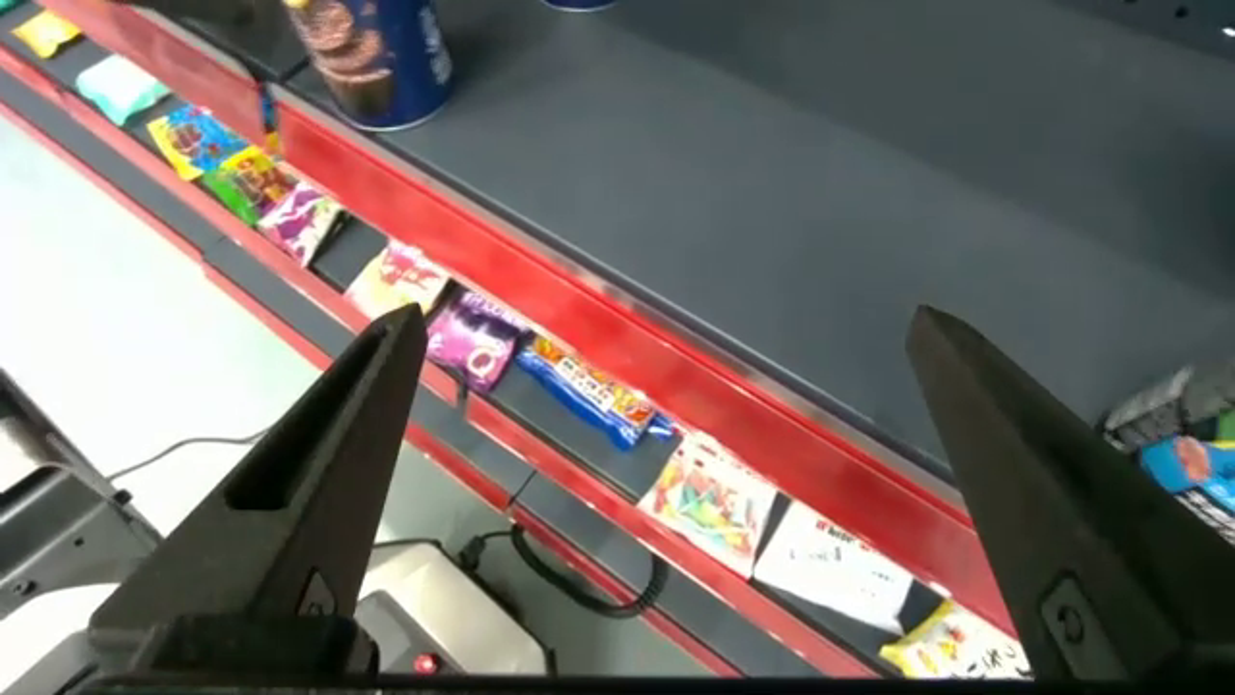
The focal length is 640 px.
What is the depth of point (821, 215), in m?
0.29
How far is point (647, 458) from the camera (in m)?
0.67
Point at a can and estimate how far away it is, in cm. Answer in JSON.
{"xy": [375, 45], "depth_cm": 27.7}
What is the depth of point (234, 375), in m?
1.28
